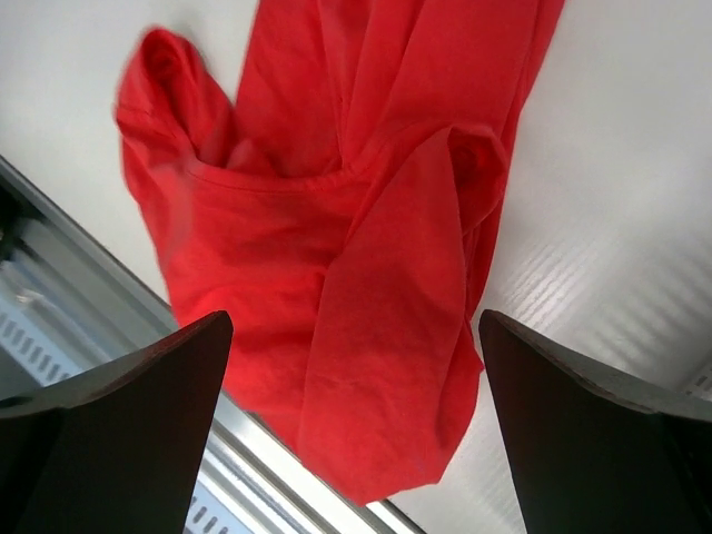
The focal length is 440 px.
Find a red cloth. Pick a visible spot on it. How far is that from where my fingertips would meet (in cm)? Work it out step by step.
Where the fingertips would meet: at (353, 324), depth: about 14.9 cm
Red cloth: at (325, 208), depth: about 25.3 cm
Ahead = object depth - fingertip depth = 25.3 - 14.9 = 10.4 cm
Right of the fingertips: about -1.7 cm
Down from the fingertips: about -5.5 cm
Distance = sqrt(ahead^2 + right^2 + down^2) = sqrt(10.4^2 + (-1.7)^2 + (-5.5)^2) = 11.9 cm
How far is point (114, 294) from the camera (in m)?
0.332
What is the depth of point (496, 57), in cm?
22.9
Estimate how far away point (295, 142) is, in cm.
27.8
